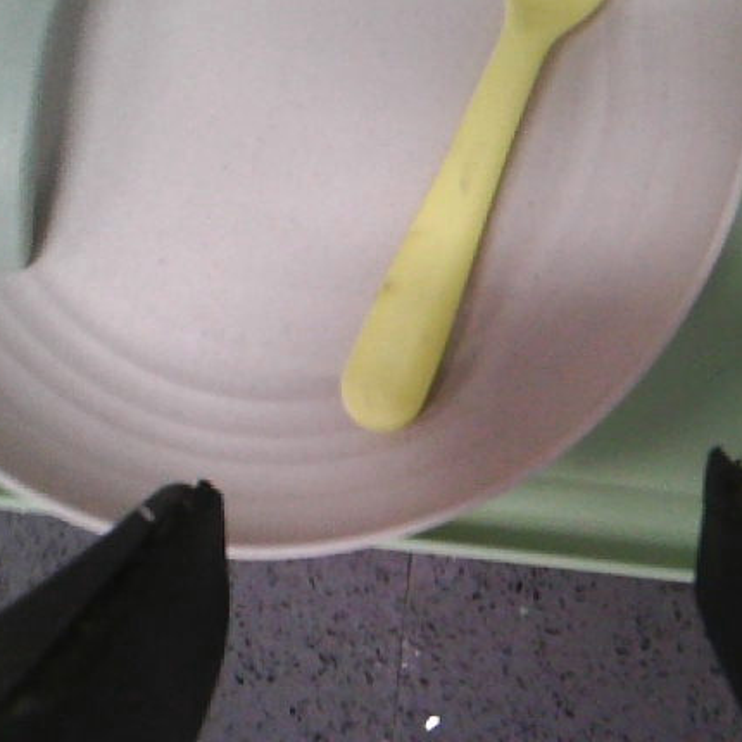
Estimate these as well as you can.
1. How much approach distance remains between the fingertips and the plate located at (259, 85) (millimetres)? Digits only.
131
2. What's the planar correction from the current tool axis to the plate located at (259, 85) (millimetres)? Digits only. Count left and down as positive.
+51, -47
